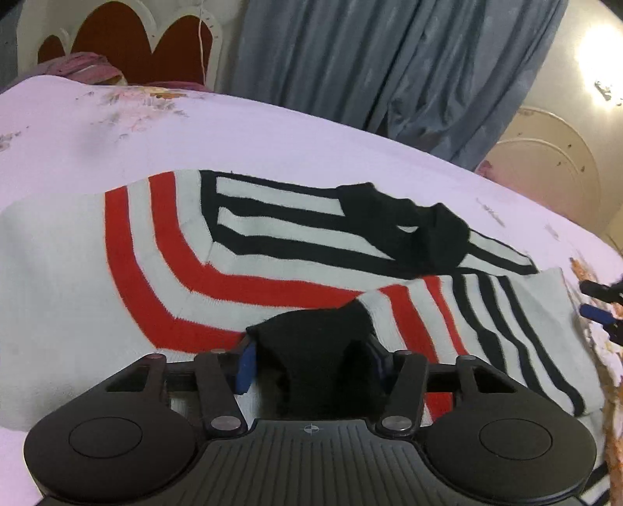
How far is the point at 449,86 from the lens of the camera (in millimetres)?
1082

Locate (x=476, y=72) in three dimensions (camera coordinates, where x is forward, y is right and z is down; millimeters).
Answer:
(963, 764, -919)

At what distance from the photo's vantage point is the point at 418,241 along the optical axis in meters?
0.26

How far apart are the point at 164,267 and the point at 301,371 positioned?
10.4 centimetres

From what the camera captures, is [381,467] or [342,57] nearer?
[381,467]

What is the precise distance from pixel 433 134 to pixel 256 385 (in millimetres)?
1448

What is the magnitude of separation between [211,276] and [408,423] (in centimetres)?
14.1

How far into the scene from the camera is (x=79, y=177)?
192mm

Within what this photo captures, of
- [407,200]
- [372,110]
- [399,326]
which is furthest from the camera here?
[372,110]

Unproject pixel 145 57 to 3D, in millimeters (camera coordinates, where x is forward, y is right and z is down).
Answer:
(1030, -874, -1113)

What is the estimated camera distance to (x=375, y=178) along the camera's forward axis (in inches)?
12.64

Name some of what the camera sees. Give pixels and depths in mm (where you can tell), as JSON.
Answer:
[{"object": "small white sweater", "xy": [58, 272]}, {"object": "black cuff", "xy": [311, 334], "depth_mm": 139}, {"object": "blue-grey curtain", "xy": [370, 58], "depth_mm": 1084}, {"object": "lilac sheet", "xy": [272, 136], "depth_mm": 326}]

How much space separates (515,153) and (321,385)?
191.9 centimetres

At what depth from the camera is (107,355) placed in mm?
114

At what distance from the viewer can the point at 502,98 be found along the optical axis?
1.06 meters

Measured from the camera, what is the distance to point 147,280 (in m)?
0.15

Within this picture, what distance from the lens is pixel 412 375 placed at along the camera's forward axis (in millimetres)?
85

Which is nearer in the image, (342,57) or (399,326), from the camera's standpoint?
(399,326)
